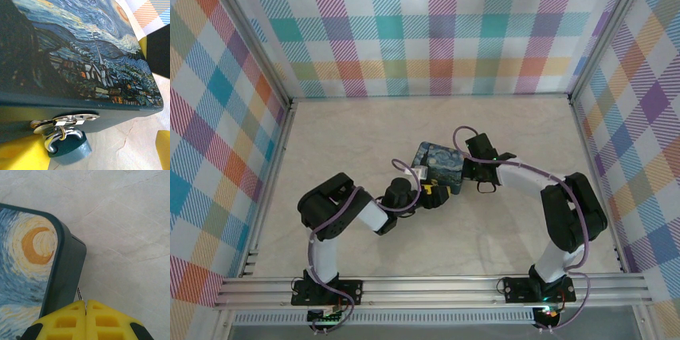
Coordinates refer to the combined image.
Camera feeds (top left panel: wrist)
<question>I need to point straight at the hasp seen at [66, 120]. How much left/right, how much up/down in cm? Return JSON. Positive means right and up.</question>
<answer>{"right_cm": -1.8, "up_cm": 2.9}</answer>
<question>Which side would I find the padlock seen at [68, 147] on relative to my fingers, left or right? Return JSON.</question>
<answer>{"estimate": "left"}</answer>
